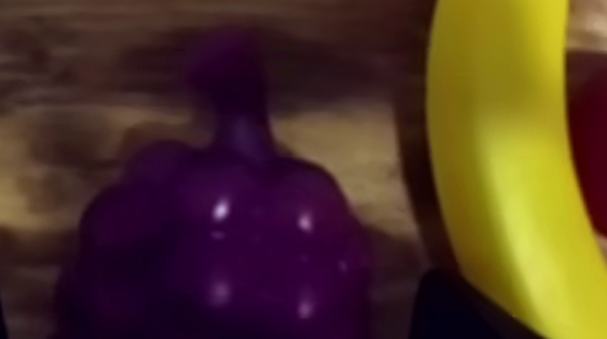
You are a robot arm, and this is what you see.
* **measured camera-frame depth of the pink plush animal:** not found
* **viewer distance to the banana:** 131 mm
